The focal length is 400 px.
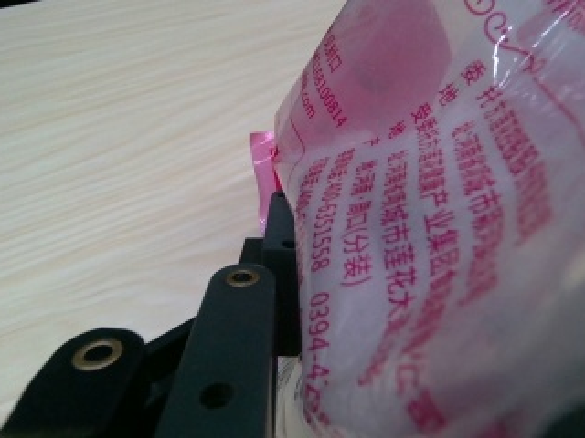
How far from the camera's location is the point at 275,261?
9.2 cm

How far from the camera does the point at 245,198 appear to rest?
213 mm

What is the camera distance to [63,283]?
0.607 ft

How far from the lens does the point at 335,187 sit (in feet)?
0.309

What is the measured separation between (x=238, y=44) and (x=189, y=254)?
0.195m

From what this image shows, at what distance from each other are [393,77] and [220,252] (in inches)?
4.92

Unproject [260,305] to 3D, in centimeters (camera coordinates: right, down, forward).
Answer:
(-0.6, 1.5, 7.1)

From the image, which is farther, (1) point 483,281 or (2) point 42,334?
(2) point 42,334

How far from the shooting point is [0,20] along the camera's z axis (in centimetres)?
35.1

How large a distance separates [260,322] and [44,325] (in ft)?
0.487

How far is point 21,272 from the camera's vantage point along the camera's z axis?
0.190m

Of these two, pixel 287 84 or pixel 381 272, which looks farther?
pixel 287 84

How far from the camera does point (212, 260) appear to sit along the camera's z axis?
0.189m

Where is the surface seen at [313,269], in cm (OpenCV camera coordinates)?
(0.4, 1.1, 8.4)

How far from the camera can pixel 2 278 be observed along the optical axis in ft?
0.618

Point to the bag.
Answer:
(487, 210)

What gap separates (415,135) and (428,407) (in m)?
0.055

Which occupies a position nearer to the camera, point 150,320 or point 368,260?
point 368,260
